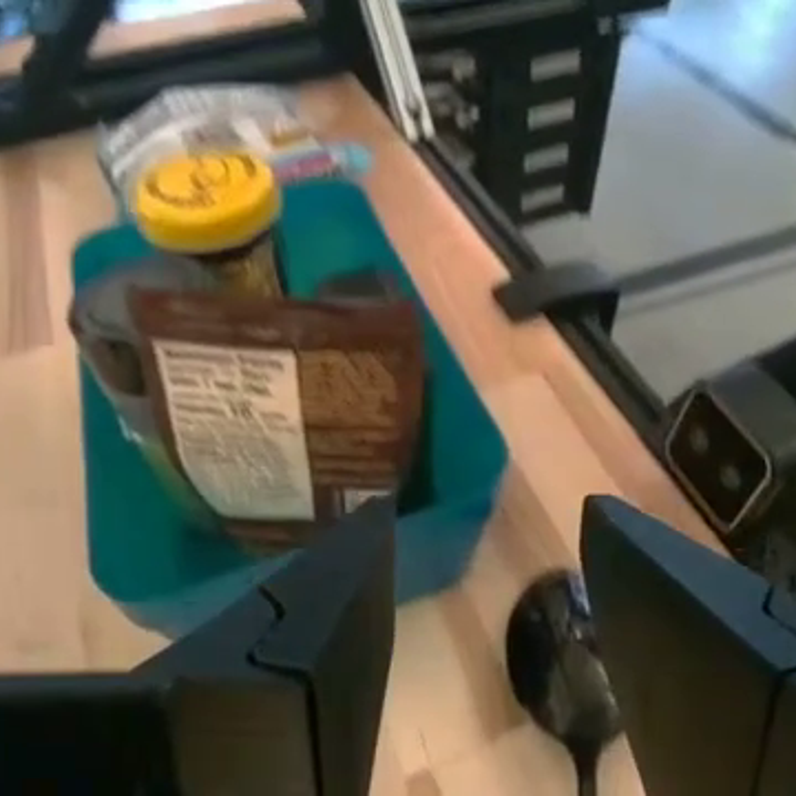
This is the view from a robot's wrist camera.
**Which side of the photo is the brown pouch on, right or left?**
left

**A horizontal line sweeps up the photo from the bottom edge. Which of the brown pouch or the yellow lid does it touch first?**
the brown pouch

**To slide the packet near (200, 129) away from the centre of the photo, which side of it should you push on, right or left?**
right

